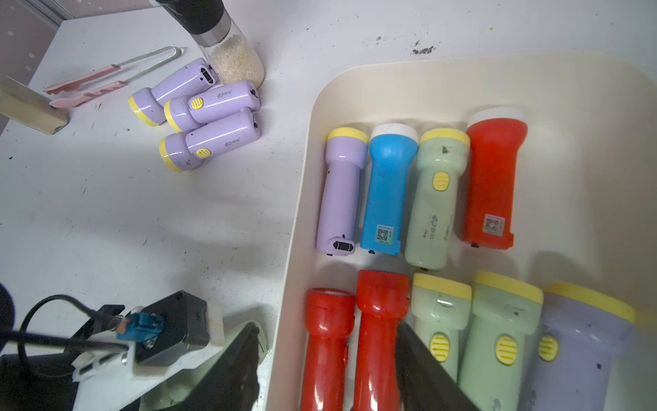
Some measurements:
I'm wondering whether the lilac flashlight at (347, 141) is less wide than 2cm. (yes/no)
no

How far is the lilac flashlight at (347, 141) from me, looking through this camera? (Unit: cm)
23.2cm

Give me a length estimate for the lilac flashlight at (347, 141). (Unit: cm)
11.8cm

